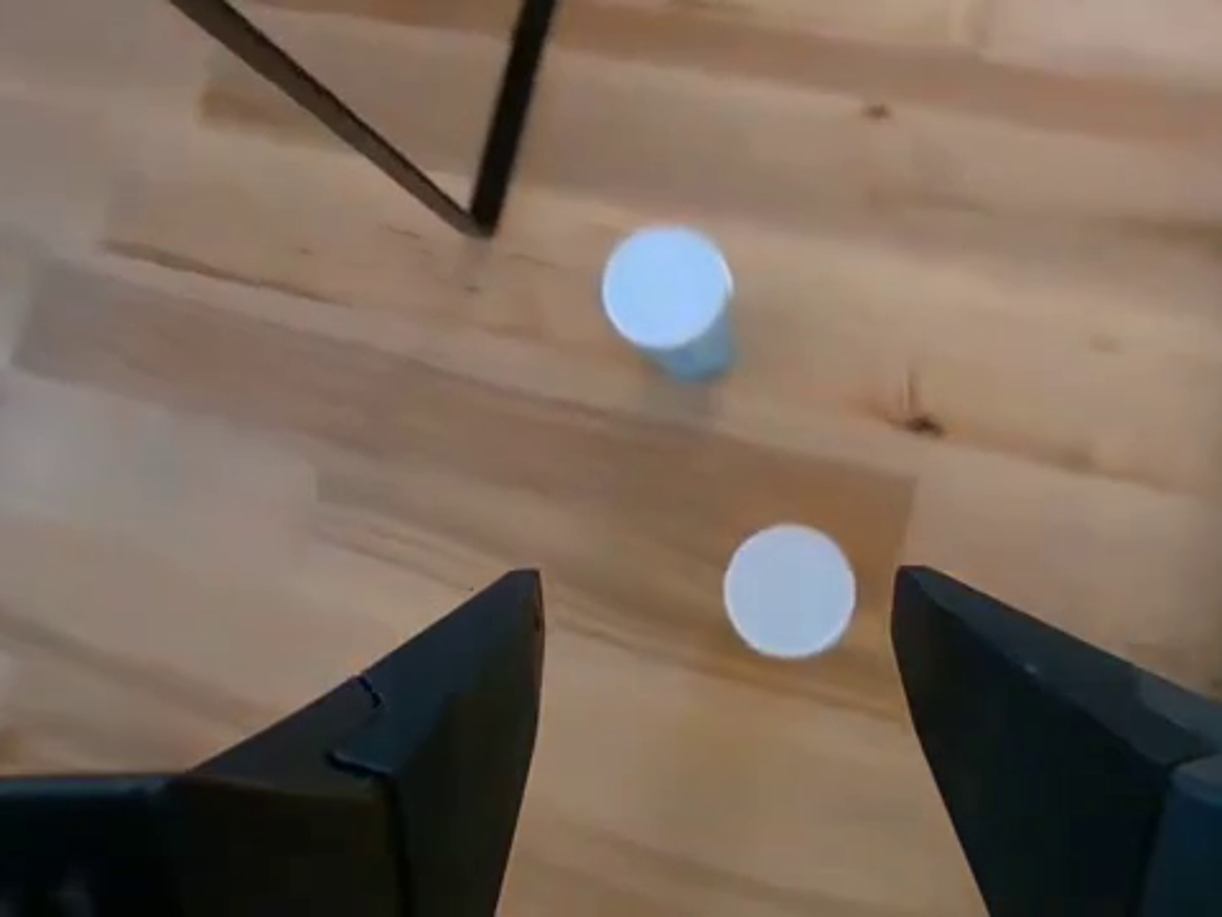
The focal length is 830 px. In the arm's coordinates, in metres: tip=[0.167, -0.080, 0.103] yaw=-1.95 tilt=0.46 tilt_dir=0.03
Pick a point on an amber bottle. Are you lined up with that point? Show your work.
Amber bottle: pixel (793, 587)
Going straight down, the gripper lands at: (761, 567)
Gap right in the picture: about 0.006 m
Gap up in the picture: about -0.004 m
Picture right, in the arm's axes = (cos(yaw), sin(yaw)) = (cos(-1.95), sin(-1.95)) = (-0.370, -0.929)
Picture up, in the arm's axes = (-sin(yaw), cos(yaw)) = (0.929, -0.370)
Move = gap right * picture right + gap up * picture up = 0.006 * (-0.370, -0.929) + (-0.004) * (0.929, -0.370) = (-0.006, -0.004) m
Goal = tip + move = (0.167, -0.080) + (-0.006, -0.004) = (0.161, -0.084) m
Length of the move = sqrt((-0.006)^2 + (-0.004)^2) = 0.007 m
Lined up (within 0.02 m)? 0.007 < 0.02, so yes
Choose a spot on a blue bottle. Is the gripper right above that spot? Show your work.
Blue bottle: pixel (668, 289)
Going straight down, the gripper lands at: (761, 567)
Gap right in the picture: about -0.020 m
Gap up in the picture: about 0.058 m
Picture right, in the arm's axes = (cos(yaw), sin(yaw)) = (cos(-1.95), sin(-1.95)) = (-0.370, -0.929)
Picture up, in the arm's axes = (-sin(yaw), cos(yaw)) = (0.929, -0.370)
Move = gap right * picture right + gap up * picture up = -0.020 * (-0.370, -0.929) + 0.058 * (0.929, -0.370) = (0.061, -0.003) m
Goal = tip + move = (0.167, -0.080) + (0.061, -0.003) = (0.228, -0.083) m
Length of the move = sqrt(0.061^2 + (-0.003)^2) = 0.061 m
Lined up (within 0.02 m)? 0.061 >= 0.02, so no
